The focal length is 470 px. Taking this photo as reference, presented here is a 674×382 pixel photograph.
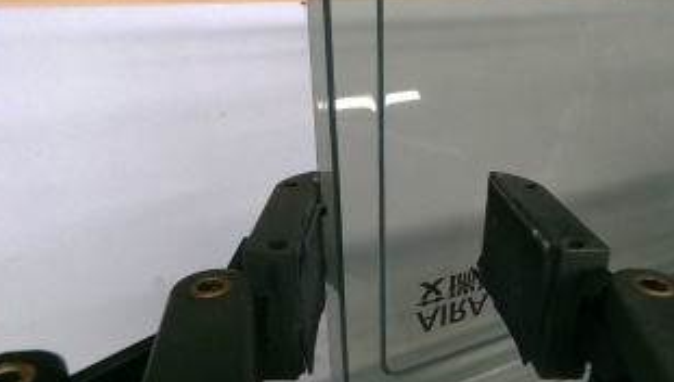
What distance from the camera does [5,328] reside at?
138mm

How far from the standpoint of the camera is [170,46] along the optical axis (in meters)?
0.190

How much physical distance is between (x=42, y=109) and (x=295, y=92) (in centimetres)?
8.8

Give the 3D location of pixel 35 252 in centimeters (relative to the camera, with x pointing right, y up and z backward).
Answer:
(-9.0, -1.9, -14.8)

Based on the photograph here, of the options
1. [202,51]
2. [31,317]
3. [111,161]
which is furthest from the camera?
[202,51]

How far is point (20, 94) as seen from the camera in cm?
16.8

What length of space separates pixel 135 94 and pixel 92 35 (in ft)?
0.096

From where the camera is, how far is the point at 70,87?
174 millimetres

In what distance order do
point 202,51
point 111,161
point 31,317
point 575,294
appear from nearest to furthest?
point 575,294, point 31,317, point 111,161, point 202,51

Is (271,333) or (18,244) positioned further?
(18,244)

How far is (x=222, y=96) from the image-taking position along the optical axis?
0.611 feet

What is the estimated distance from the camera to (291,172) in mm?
179

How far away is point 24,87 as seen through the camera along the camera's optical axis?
0.557 feet

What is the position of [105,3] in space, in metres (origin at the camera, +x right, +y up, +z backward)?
(-0.100, 0.081, -0.217)

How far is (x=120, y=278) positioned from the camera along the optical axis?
150mm

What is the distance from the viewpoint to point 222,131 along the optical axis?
18.0 cm

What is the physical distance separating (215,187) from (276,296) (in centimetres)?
10.2

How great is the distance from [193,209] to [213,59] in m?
0.064

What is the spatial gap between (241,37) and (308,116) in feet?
0.144

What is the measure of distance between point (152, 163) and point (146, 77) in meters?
0.036

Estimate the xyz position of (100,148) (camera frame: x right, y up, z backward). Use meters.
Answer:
(-0.079, 0.014, -0.167)

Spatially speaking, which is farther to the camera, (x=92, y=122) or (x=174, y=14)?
(x=174, y=14)

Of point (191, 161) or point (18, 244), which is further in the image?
point (191, 161)
